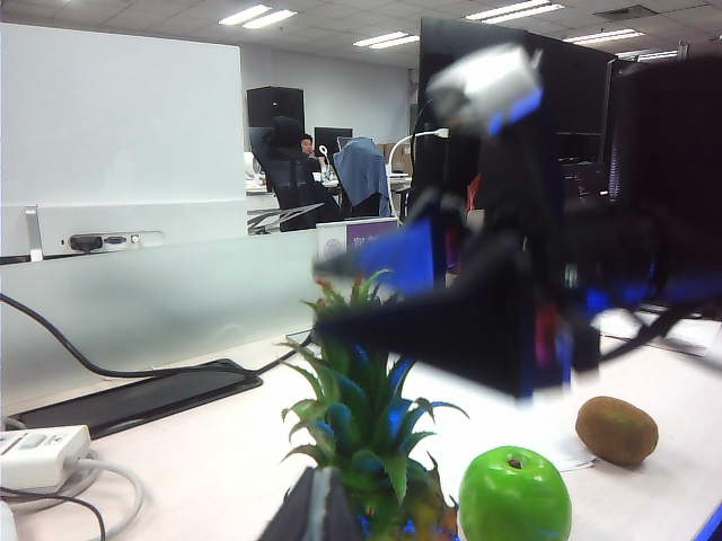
Q1. If the gripper were to line up with the apple, would it shift left or right?
A1. right

Q2. Robot, how far forward along the approach axis is the apple from your fingertips? A rough figure will do.
A2. 163 mm

Q3. wrist camera: gripper needs up or down to point at the apple?
A3. down

